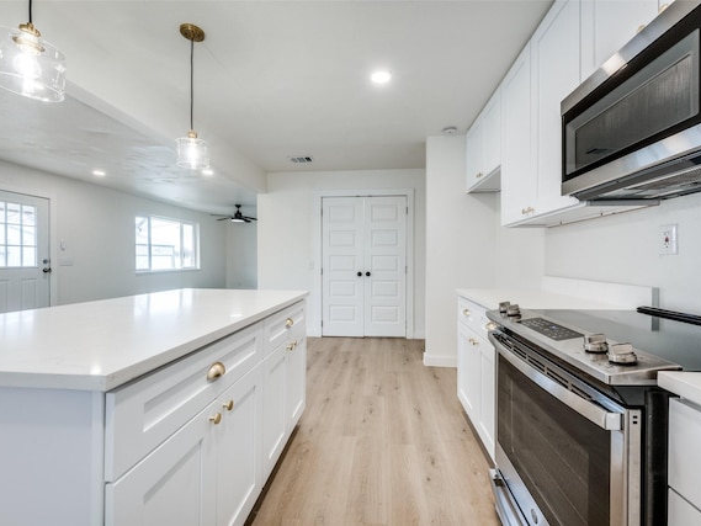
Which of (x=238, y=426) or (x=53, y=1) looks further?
(x=53, y=1)

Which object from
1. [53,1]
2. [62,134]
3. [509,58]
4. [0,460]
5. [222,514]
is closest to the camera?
[0,460]

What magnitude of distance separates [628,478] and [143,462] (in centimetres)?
106

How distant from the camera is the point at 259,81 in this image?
2.38m

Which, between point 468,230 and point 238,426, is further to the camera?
point 468,230

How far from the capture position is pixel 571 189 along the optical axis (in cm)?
126

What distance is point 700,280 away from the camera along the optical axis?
3.72 feet

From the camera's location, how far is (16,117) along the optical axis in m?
2.89

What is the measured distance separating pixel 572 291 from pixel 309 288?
11.7 ft

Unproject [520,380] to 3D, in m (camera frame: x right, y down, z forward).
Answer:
(0.64, 0.44, 1.18)

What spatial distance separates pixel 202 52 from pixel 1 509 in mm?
2310

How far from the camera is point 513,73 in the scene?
207cm

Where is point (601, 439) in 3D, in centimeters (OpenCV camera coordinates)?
(60, 42, 74)

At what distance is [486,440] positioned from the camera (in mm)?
1707

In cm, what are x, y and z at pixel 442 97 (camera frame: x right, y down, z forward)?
(76, -134, 256)

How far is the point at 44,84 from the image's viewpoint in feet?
4.47

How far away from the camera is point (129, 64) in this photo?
2193mm

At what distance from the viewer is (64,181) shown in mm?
4956

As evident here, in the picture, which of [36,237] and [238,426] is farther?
[36,237]

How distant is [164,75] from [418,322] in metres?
3.90

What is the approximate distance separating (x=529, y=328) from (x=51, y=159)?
5456mm

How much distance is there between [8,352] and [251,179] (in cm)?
387

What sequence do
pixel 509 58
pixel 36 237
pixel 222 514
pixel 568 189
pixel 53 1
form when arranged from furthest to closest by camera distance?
pixel 36 237 → pixel 509 58 → pixel 53 1 → pixel 568 189 → pixel 222 514
